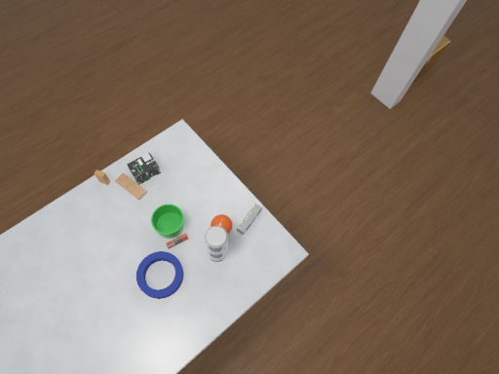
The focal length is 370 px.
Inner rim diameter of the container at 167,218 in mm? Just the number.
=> 76
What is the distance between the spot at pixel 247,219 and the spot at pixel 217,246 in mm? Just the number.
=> 166
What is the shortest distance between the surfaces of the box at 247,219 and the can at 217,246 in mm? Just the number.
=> 49
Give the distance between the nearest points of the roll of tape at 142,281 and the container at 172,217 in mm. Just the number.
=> 37
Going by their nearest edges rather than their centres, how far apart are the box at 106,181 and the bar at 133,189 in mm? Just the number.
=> 13
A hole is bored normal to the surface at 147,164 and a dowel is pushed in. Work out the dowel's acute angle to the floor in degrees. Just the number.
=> 89
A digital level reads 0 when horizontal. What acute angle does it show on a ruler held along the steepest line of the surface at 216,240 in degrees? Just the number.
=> 1
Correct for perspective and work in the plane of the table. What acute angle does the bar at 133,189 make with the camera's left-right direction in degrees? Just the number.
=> 37
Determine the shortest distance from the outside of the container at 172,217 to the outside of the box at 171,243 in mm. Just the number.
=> 9
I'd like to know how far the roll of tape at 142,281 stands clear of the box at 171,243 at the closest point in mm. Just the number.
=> 14
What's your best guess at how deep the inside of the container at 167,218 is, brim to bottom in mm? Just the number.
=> 44
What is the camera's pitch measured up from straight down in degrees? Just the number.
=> 26
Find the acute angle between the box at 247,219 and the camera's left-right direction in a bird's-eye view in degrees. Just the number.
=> 55
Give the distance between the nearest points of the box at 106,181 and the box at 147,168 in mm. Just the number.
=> 59
